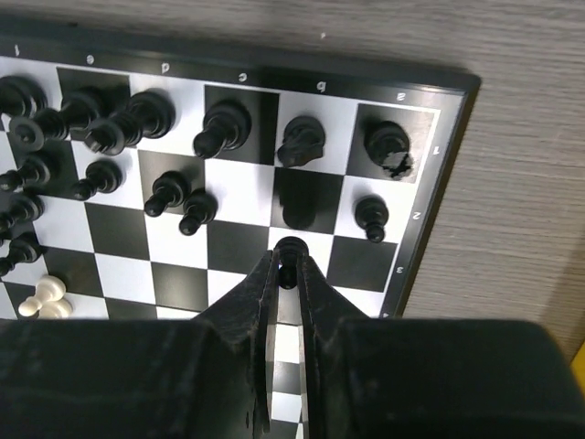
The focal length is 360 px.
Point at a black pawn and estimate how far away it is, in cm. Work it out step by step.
Location: (171, 187)
Edges: (153, 184), (175, 206)
Size in pixels = √((175 − 153)² + (206 − 184)²) = 31 px
Real size ≈ 1.4 cm
Depth = focal length × real size ÷ size in pixels = 360 × 1.4 ÷ 31 = 16.3 cm
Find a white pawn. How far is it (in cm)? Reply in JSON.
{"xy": [49, 290], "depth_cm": 20.1}
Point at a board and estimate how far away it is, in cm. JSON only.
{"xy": [124, 262], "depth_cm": 19.5}
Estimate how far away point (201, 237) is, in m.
0.182
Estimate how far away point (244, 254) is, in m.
0.185
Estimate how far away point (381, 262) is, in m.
0.180
